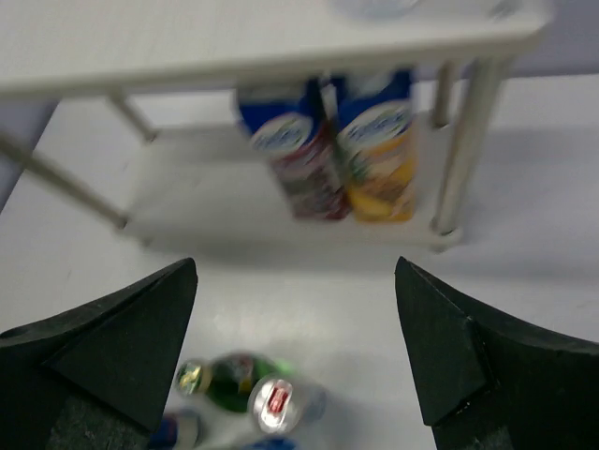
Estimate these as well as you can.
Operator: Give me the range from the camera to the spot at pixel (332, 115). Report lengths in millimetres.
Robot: roughly 316 millimetres
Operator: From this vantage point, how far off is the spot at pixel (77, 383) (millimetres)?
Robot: roughly 74 millimetres
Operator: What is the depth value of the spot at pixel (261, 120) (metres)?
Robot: roughly 0.298 metres
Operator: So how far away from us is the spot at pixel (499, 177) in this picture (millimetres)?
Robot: roughly 518 millimetres
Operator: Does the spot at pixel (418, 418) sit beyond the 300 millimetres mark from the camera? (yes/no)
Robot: yes
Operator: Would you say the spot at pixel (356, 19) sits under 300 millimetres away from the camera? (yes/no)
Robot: yes
